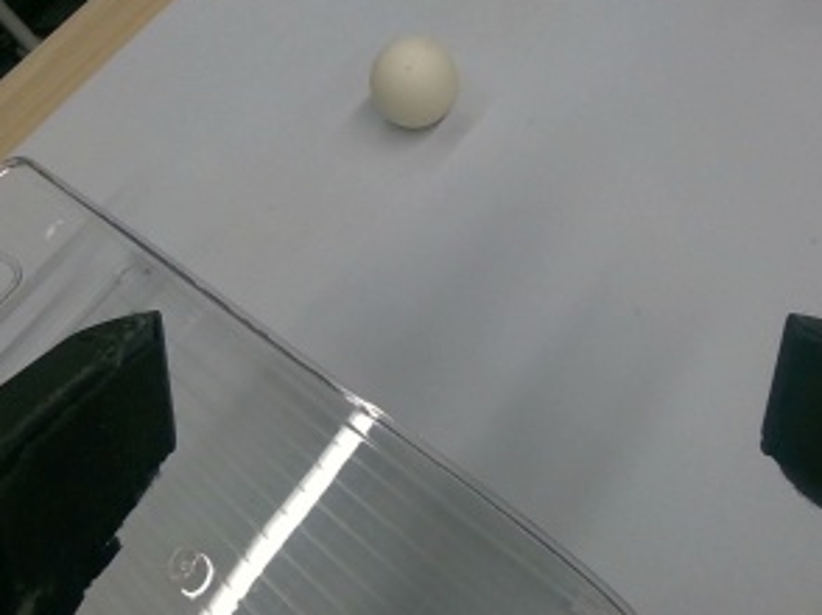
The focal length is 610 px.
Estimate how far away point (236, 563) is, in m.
0.224
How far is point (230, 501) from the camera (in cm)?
23.5
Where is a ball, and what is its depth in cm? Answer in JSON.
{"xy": [417, 85], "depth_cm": 26.6}
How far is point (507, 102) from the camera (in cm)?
29.4
